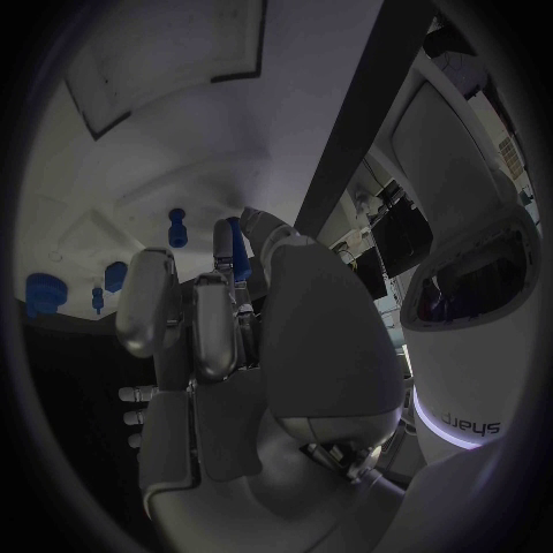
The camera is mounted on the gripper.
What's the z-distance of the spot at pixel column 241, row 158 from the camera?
3.4 inches
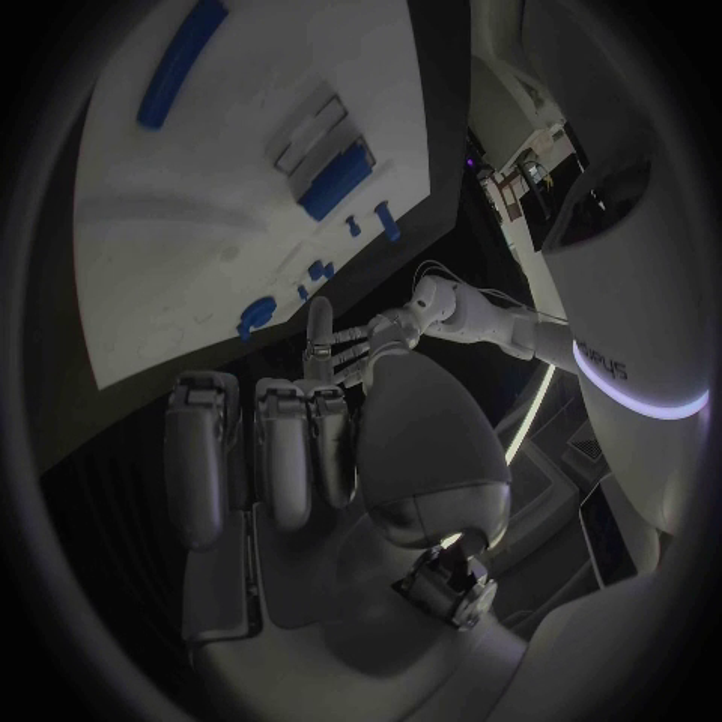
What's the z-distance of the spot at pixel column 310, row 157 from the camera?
4.5 inches
